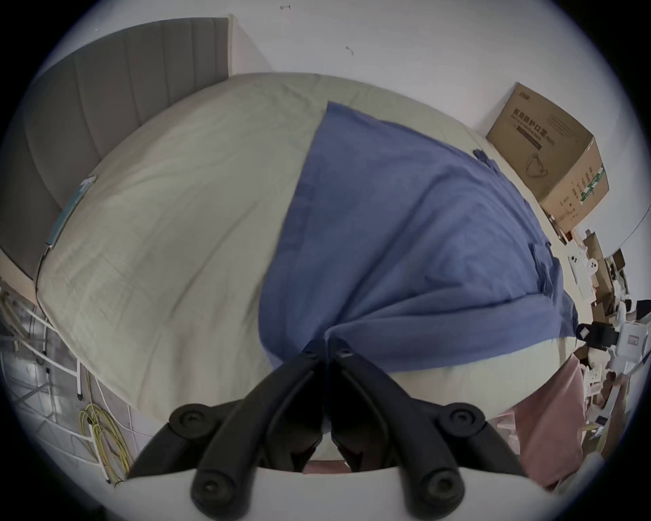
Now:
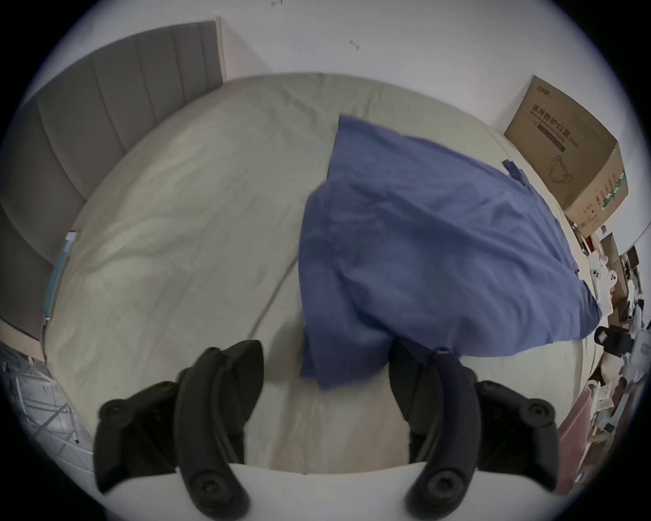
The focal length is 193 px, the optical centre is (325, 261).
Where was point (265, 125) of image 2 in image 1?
[269, 107]
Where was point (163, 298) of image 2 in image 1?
[183, 196]
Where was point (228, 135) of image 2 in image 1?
[239, 111]
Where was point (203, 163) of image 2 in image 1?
[219, 126]
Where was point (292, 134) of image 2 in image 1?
[289, 113]
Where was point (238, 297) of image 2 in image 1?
[242, 190]
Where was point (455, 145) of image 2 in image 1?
[426, 131]
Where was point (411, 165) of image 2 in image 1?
[379, 136]
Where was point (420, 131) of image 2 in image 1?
[395, 119]
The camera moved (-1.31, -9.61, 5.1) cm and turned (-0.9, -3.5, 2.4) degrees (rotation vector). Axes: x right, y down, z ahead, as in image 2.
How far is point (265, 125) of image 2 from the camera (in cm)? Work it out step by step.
Same point in image 1: (269, 107)
Lens distortion: too large to triangulate
Depth by eye: about 25.4 cm
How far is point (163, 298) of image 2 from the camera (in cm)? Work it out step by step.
Same point in image 1: (183, 196)
Lens distortion: too large to triangulate
Depth by eye: about 11.9 cm
